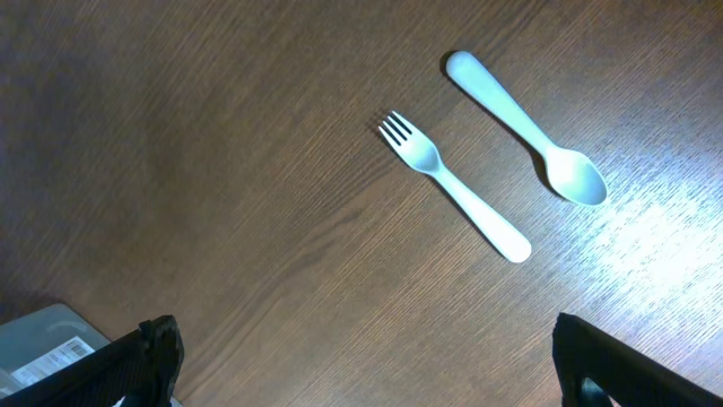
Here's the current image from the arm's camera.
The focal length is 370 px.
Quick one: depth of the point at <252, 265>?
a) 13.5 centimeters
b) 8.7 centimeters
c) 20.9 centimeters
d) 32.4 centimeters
d)
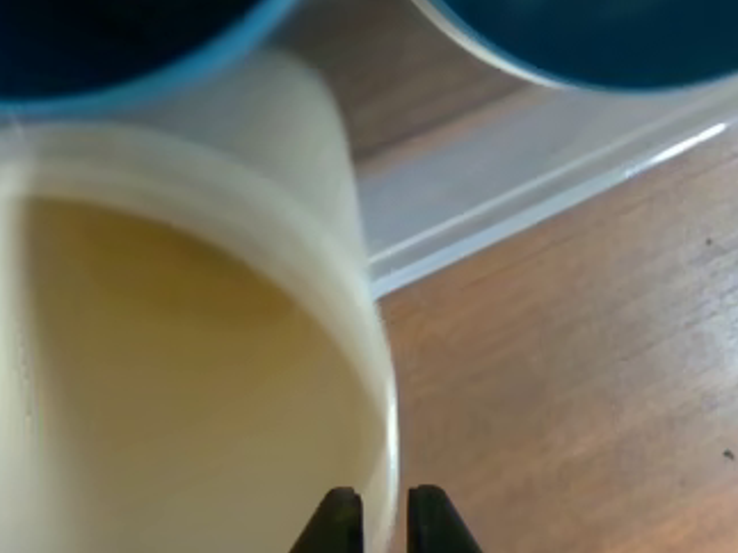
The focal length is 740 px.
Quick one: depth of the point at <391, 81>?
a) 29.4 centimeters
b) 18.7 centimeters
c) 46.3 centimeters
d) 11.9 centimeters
a)
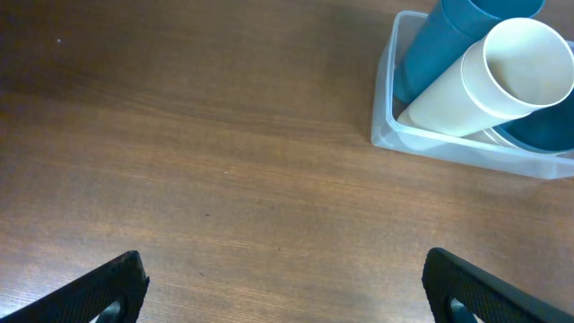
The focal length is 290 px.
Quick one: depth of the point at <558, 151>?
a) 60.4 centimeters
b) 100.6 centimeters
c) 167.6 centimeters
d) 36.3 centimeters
d)
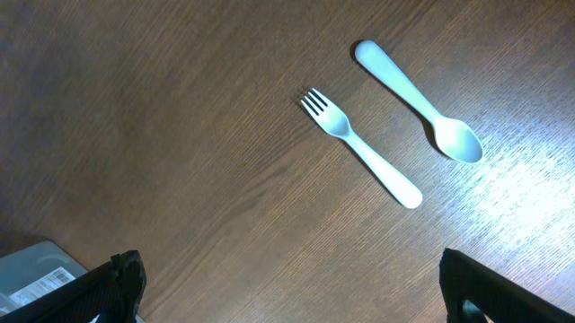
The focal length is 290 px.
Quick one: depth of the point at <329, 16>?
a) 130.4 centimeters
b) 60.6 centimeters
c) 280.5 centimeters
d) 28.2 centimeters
d)
